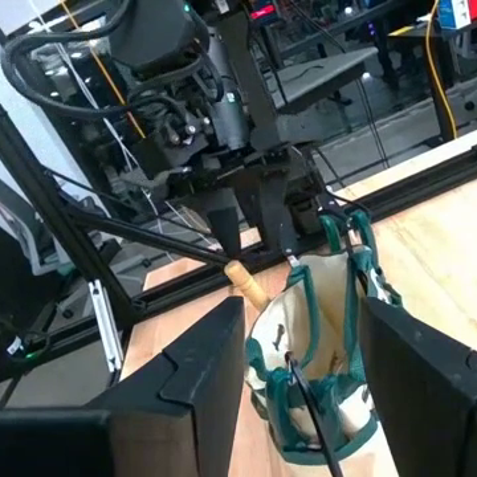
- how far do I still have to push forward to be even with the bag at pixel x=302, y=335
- 8.7 in.
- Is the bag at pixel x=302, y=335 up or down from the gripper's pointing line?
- Down.
